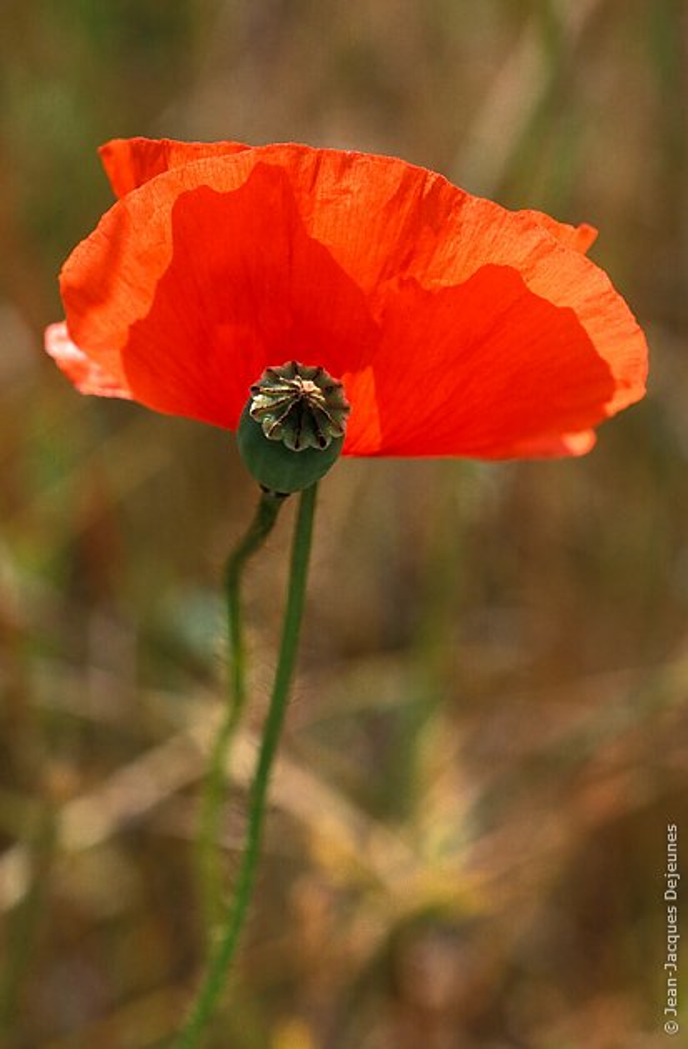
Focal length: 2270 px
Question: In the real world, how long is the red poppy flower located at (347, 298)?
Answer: 6.3 centimeters

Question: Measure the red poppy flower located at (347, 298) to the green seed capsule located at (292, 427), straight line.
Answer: 1.5 centimeters

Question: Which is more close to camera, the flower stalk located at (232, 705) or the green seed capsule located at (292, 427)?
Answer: the green seed capsule

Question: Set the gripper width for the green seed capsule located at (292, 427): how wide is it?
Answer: 1.1 centimeters

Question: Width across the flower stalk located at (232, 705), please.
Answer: 0.2 centimeters

